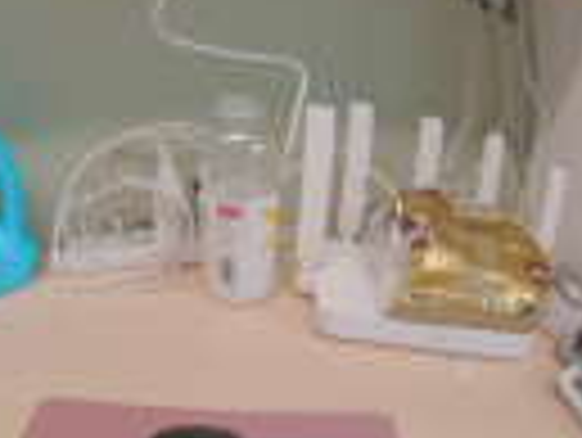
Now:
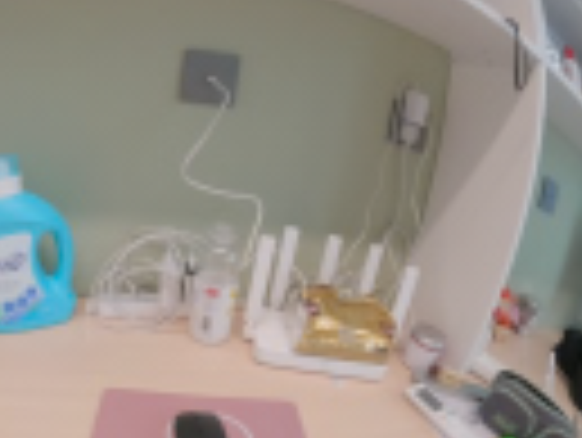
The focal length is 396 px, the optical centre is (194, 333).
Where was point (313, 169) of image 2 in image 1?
[377, 27]
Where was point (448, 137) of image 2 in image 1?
[540, 9]
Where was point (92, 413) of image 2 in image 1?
out of view
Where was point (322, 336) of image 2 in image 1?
[435, 285]
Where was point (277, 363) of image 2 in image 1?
[357, 336]
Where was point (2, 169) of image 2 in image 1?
out of view
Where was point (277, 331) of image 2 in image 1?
[354, 279]
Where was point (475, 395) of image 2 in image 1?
out of view
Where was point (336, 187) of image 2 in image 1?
[416, 55]
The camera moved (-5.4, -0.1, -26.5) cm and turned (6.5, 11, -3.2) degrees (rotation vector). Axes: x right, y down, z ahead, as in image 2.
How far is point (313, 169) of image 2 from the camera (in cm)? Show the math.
Match in image 1: (377, 27)
Lens distortion: too large to triangulate
Estimated depth ≈ 62.8 cm
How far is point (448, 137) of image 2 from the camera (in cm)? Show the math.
Match in image 1: (540, 9)
Lens distortion: too large to triangulate
Estimated depth ≈ 56.8 cm
